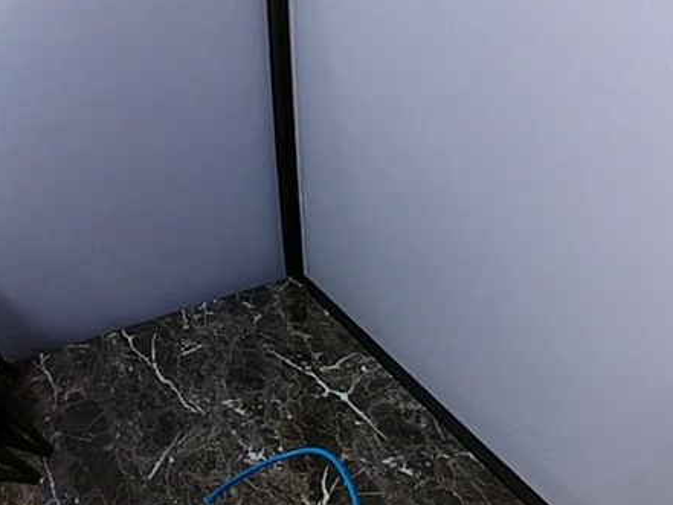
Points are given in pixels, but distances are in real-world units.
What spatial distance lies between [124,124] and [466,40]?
0.58m

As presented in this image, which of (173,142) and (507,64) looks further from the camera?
(173,142)

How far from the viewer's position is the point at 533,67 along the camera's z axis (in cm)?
44.9

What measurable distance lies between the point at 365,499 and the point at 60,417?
0.47 m

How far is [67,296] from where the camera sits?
2.852ft

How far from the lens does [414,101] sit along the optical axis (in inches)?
24.59

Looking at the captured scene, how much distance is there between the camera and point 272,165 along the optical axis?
1.00 m

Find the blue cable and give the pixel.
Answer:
(309,452)

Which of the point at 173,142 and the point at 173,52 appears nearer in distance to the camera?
the point at 173,52

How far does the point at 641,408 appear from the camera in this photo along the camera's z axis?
418mm

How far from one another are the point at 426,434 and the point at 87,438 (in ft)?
1.56

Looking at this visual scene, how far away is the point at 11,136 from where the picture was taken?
72.0cm

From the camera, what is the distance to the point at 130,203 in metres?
0.88

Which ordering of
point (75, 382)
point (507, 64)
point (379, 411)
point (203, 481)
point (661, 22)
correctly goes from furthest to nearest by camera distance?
point (75, 382), point (379, 411), point (203, 481), point (507, 64), point (661, 22)

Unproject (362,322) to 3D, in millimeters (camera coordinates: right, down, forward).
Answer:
(45, 122, 901)

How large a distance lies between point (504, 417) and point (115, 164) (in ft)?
2.38

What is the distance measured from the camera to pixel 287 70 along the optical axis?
2.977 ft

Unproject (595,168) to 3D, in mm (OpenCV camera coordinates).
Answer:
(227, -77, 418)
